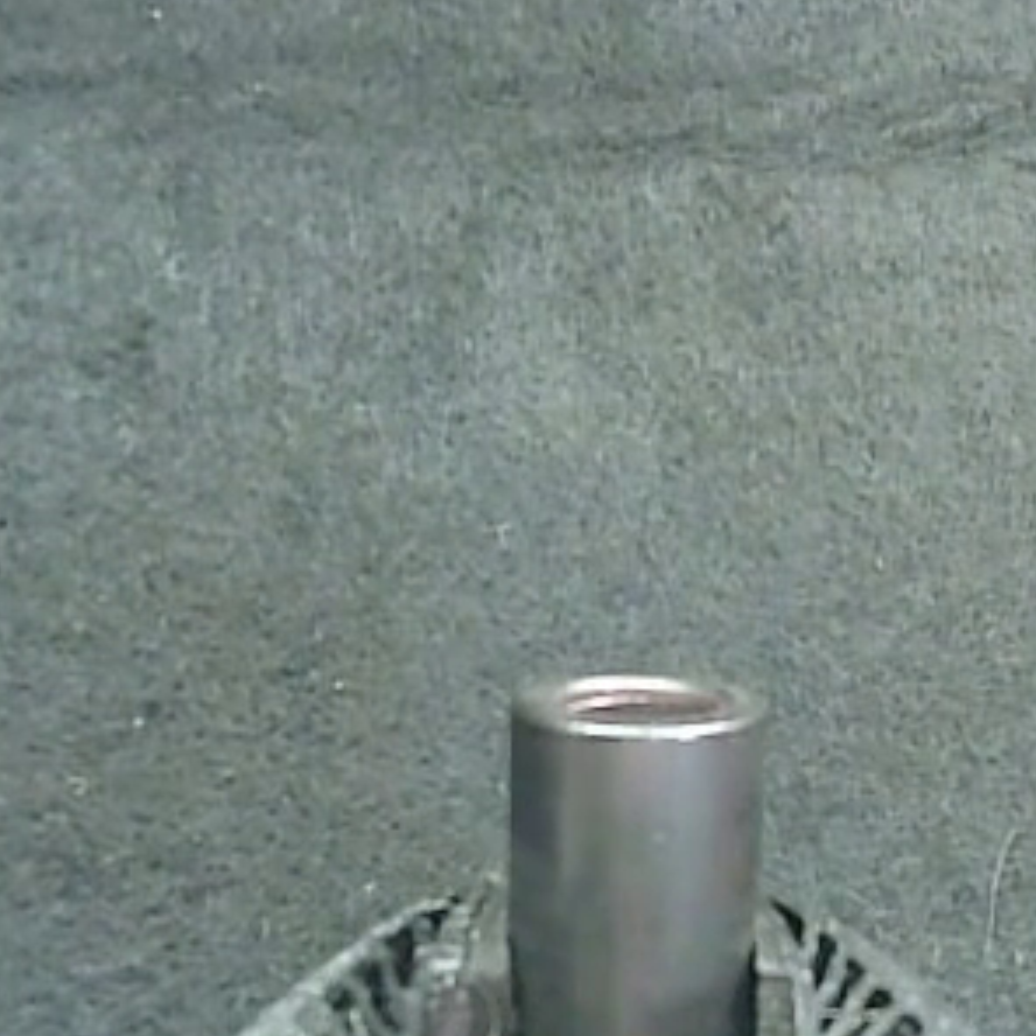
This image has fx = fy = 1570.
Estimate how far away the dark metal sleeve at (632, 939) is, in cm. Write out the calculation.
True size ~ 1.9 cm
Opposite edges: (509, 933), (750, 945)
Size in pixels = sqrt((750 - 509)**2 + (945 - 933)**2) = 241 px
Distance from the camera = focal length * true size / size in pixels = 1570 * 1.9 / 241 = 12.4 cm
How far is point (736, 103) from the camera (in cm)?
18.7
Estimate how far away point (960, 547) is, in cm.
18.2
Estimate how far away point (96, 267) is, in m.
0.160
